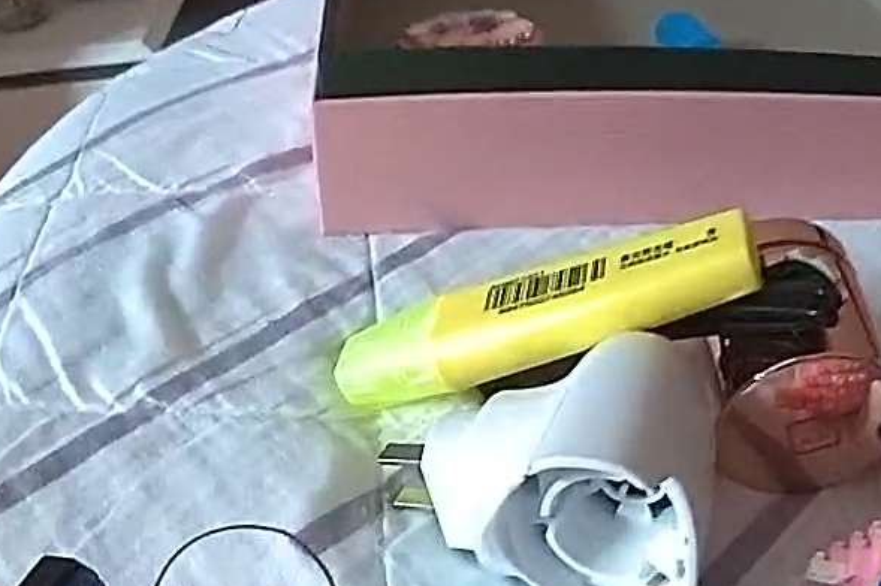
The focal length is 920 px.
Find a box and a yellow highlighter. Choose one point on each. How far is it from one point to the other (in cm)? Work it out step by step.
Box: pixel (875, 79), depth ≈ 26.4 cm
Yellow highlighter: pixel (476, 335), depth ≈ 20.4 cm
Offset across the image ≈ 14.5 cm
Depth offset = 26.4 - 20.4 = 6.0 cm
Total distance = √(offset across the image² + depth offset²) = √(14.5² + 6.0²) = 15.7 cm
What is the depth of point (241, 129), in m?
0.321
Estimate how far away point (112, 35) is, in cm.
105.4
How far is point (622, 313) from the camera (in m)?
0.192
